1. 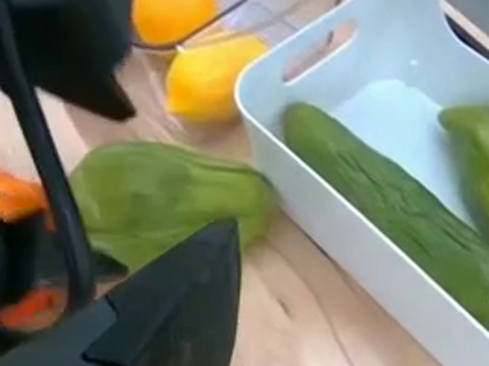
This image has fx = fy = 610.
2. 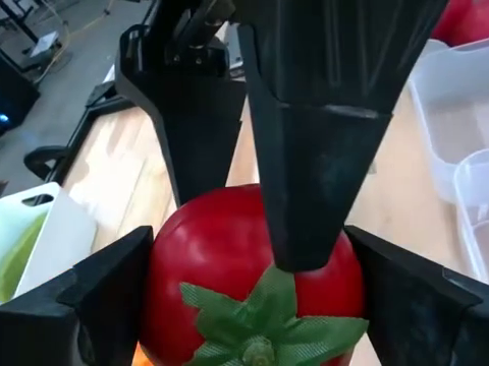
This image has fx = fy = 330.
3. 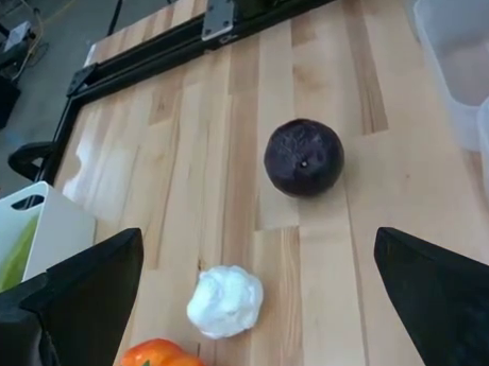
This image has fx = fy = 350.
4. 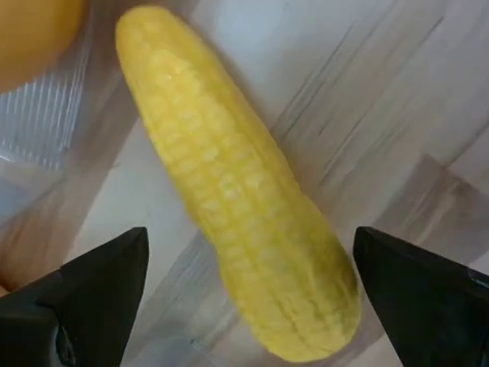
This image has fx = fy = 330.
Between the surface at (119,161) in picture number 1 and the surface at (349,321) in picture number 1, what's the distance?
About 6 inches
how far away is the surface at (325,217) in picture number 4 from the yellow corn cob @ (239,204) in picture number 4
About 2 inches
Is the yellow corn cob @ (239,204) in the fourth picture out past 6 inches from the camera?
No
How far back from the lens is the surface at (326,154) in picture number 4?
About 5 inches
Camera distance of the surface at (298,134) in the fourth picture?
About 5 inches
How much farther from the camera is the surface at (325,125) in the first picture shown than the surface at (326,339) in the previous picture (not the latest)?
3 inches
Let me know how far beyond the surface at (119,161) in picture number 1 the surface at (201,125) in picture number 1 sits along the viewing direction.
About 3 inches
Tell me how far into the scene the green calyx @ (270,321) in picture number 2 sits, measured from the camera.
About 3 inches
